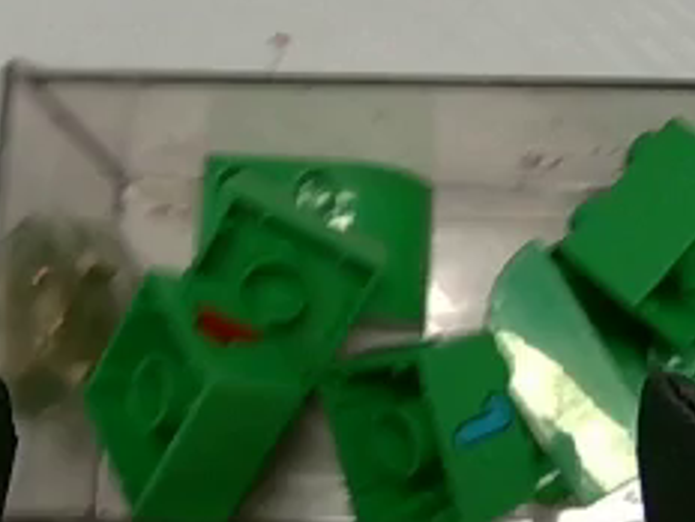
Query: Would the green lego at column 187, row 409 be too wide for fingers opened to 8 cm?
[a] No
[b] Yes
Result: [a] No
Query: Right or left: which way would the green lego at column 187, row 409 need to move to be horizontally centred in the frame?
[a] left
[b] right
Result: [b] right
